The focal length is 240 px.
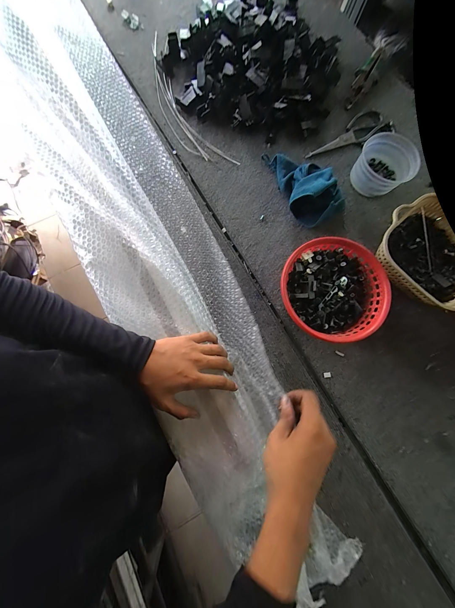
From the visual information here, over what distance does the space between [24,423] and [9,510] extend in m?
0.054

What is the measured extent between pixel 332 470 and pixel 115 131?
33.18 inches

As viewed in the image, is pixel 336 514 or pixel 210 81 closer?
pixel 336 514

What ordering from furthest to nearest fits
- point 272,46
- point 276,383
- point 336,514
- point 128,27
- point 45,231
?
point 45,231, point 128,27, point 272,46, point 336,514, point 276,383

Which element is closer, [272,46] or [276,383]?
[276,383]

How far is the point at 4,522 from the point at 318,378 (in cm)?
45.3

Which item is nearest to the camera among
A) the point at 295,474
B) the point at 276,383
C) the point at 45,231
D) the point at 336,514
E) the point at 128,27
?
the point at 295,474

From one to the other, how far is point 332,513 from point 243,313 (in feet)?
1.260

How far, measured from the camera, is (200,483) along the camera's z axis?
407 mm

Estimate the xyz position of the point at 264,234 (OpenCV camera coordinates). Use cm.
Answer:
(8.0, -15.4, 52.2)

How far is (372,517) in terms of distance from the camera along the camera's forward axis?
44.7cm

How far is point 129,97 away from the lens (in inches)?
21.49

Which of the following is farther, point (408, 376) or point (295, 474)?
point (408, 376)

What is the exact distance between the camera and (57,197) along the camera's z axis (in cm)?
46.1

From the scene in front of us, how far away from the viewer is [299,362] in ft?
1.582

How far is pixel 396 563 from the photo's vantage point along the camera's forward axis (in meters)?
0.431

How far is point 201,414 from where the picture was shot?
16.47 inches

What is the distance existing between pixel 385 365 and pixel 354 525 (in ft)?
0.935

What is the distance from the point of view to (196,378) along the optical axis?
37.3cm

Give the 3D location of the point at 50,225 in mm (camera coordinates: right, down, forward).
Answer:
(-1104, -488, 1433)

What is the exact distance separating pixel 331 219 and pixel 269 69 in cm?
37.8

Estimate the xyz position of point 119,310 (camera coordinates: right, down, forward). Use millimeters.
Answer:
(-200, 12, 437)

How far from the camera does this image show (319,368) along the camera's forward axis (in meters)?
0.478
